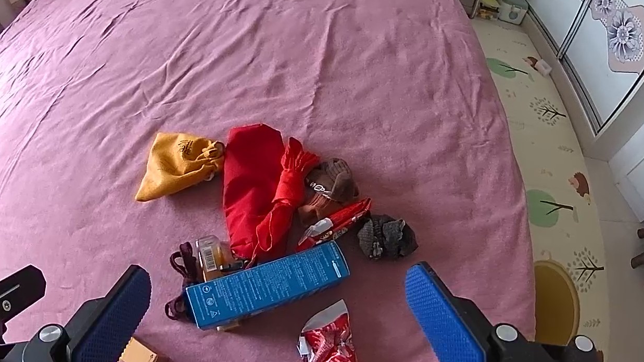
The direct distance between the red-and-white packet at (335, 225) and the dark crumpled wad at (387, 238) works out to 64 mm.
The blue carton is roughly 49 mm across.
In the real scene, the red cloth bag at (254, 186) and the pink bed sheet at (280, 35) are separated by 370 mm, point to point.
